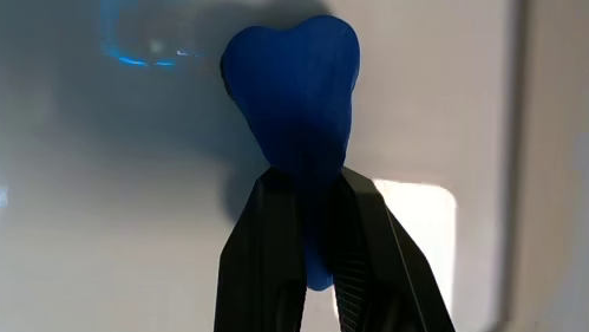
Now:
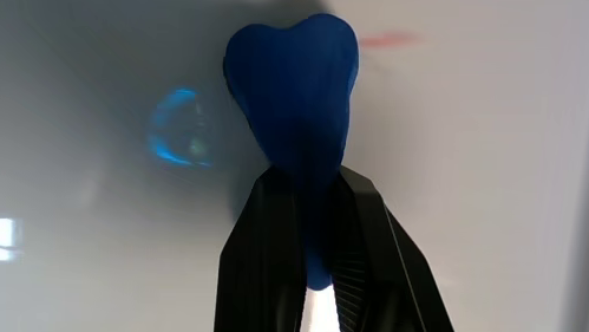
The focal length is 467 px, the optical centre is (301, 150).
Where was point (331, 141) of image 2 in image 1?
moved
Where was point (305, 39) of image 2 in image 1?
moved
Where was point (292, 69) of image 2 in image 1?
moved
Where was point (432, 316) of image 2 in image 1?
on the gripper
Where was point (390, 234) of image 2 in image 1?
on the gripper
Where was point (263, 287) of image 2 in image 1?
on the gripper
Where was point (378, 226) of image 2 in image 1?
on the gripper
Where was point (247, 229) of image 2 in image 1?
on the gripper
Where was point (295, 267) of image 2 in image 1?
on the gripper
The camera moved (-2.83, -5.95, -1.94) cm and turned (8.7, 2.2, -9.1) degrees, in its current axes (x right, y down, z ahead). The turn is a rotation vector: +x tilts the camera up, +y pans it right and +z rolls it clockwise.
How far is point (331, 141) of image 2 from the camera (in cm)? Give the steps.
Match in image 1: it moved, so can't triangulate
Depth by eye ≈ 12.7 cm
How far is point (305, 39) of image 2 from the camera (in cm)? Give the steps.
Match in image 1: it moved, so can't triangulate
Depth by eye ≈ 12.4 cm
